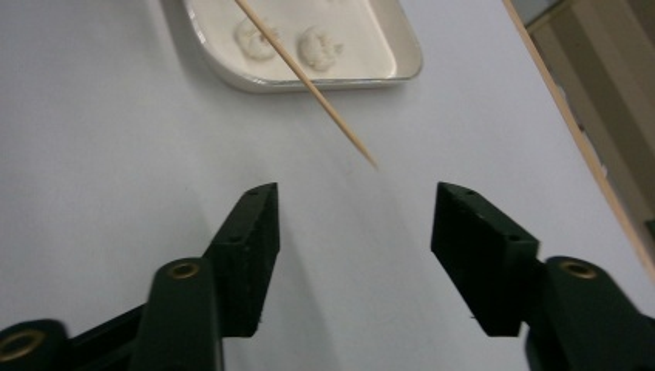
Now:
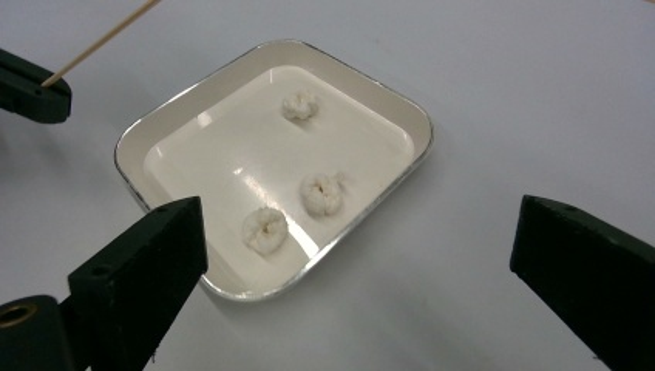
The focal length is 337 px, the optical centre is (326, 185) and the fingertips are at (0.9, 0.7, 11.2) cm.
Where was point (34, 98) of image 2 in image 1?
out of view
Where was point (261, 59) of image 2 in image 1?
out of view
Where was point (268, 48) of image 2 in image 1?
out of view
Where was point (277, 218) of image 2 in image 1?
[277, 36]
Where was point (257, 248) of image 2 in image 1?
[245, 45]
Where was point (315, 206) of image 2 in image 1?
[311, 52]
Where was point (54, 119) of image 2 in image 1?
out of view
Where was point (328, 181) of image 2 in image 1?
[330, 43]
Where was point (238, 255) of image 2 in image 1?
[221, 41]
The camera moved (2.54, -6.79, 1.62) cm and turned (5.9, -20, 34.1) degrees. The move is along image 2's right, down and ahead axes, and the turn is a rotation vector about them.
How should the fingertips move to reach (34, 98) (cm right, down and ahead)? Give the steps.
Same point in image 1: out of view, so can't triangulate
Estimated depth ≈ 16.8 cm
Right of the camera ≈ -14.7 cm
Down from the camera ≈ -4.4 cm
From the fingertips = (right, down, depth) - fingertips = (-14.7, -4.4, 16.8) - (0.9, 0.7, 11.2) = (-15.6, -5.1, 5.6) cm
Between the fingers? no
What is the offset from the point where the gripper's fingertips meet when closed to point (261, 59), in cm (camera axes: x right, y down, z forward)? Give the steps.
Same point in image 1: out of view, so can't triangulate
Estimated depth ≈ 24.8 cm
Right of the camera = (x - centre x) · depth / focal length = (261 - 326) · 24.8 / 337 = -4.8 cm
Down from the camera = (y - centre y) · depth / focal length = (59 - 185) · 24.8 / 337 = -9.3 cm
From the fingertips = (right, down, depth) - fingertips = (-4.8, -9.3, 24.8) - (0.9, 0.7, 11.2) = (-5.7, -10.0, 13.6) cm
Between the fingers? no
